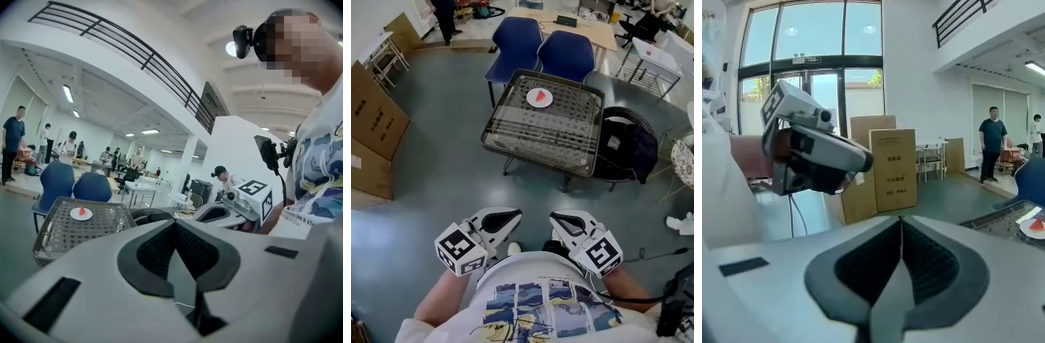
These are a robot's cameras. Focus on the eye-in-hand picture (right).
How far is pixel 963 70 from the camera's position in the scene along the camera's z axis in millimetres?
2847

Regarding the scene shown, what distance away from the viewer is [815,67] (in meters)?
2.793

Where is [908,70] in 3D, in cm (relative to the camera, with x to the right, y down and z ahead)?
(71.3, -226.4, 281.1)

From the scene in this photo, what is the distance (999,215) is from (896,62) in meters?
3.419

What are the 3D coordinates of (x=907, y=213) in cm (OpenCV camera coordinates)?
(42.0, 54.8, 190.7)

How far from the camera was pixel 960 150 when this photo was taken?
3371mm

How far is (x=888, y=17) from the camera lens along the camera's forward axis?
2.374 metres

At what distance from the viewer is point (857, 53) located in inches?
109.43

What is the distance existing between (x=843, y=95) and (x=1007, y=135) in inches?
203.58

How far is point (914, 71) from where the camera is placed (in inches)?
111.24

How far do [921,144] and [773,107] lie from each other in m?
2.958

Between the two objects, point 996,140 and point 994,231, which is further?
point 996,140

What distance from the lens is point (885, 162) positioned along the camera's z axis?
1830 mm

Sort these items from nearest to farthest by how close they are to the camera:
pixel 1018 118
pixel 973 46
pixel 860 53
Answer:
pixel 973 46
pixel 860 53
pixel 1018 118

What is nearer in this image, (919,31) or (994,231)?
(994,231)

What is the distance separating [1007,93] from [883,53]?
4.182 meters

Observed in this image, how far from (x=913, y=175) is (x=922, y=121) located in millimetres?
1865

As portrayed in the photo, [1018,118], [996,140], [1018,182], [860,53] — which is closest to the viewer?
[1018,182]

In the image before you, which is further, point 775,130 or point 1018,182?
point 1018,182

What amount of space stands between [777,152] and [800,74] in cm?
373.1

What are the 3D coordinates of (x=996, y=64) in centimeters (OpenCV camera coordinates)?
(293.4, -255.5, 226.3)

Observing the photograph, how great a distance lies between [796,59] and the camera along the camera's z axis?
2665 mm

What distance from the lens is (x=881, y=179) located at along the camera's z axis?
188.7 cm
